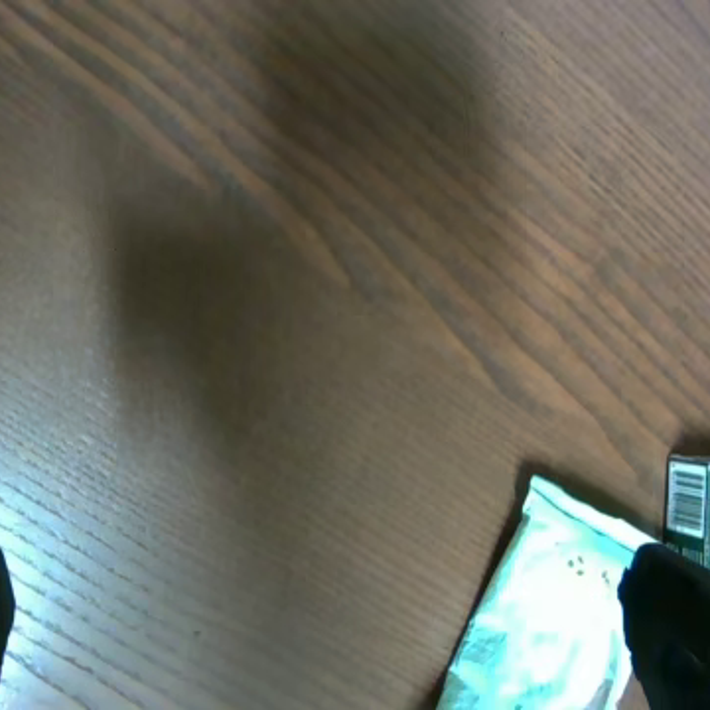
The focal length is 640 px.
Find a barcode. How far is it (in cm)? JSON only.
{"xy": [685, 511], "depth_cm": 27.9}
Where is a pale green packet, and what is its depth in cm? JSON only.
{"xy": [539, 657], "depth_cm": 24.0}
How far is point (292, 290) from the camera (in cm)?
24.1
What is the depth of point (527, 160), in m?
0.269
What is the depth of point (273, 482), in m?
0.239
